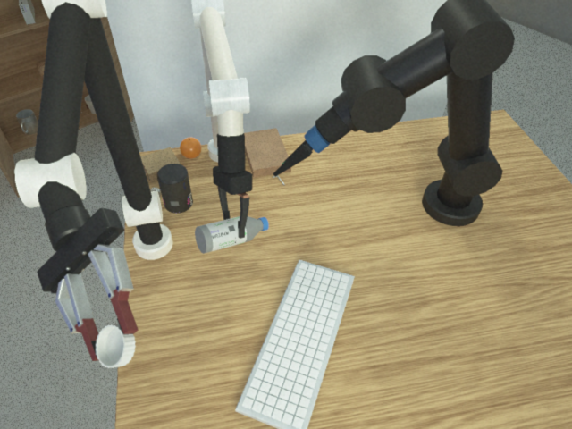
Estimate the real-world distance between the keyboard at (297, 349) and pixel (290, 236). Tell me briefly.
Best guess: 300 millimetres.
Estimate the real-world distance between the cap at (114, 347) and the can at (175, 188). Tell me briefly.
Best guess: 592 millimetres.
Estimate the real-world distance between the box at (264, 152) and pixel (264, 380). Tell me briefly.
Best guess: 643 millimetres.
